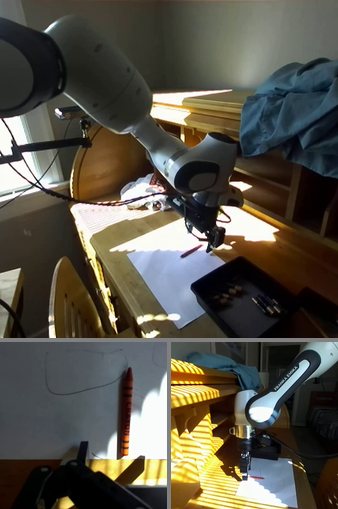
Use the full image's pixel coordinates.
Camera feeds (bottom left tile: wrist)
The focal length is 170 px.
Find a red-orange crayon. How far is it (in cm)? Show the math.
Location: (127, 409)
Endpoints: (123, 455), (129, 367)
Size in pixels = sqrt((129 - 123)^2 + (455 - 367)^2) = 88 px
Physical size: about 8.3 cm
Distance from the camera = focal length * physical size / size in pixels = 170 * 8.3 / 88 = 16.0 cm
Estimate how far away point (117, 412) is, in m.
0.160
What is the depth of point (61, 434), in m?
0.155
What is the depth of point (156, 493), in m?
0.090
